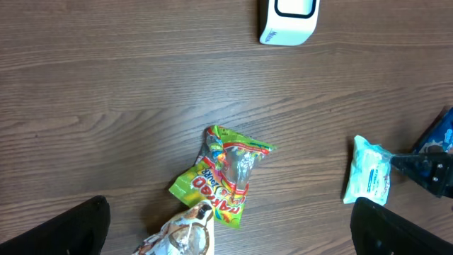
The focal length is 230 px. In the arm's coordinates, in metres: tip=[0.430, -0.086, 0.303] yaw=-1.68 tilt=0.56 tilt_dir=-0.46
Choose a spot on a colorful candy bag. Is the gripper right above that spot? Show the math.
Colorful candy bag: pixel (214, 180)
Going straight down, the gripper lands at: (189, 158)
Error right in the image ≈ 0.039 m
Error up in the image ≈ -0.033 m
Image right, in the arm's axes = (cos(yaw), sin(yaw)) = (cos(-1.68), sin(-1.68)) = (-0.109, -0.994)
Image up, in the arm's axes = (-sin(yaw), cos(yaw)) = (0.994, -0.109)
Move = error right × image right + error up × image up = 0.039 × (-0.109, -0.994) + (-0.033) × (0.994, -0.109) = (-0.037, -0.035) m
Goal = tip + move = (0.430, -0.086) + (-0.037, -0.035) = (0.393, -0.121) m
Length of the move = √((-0.037)² + (-0.035)²) = 0.051 m
Lined up (within 0.02 m)? 0.051 ≥ 0.02, so no
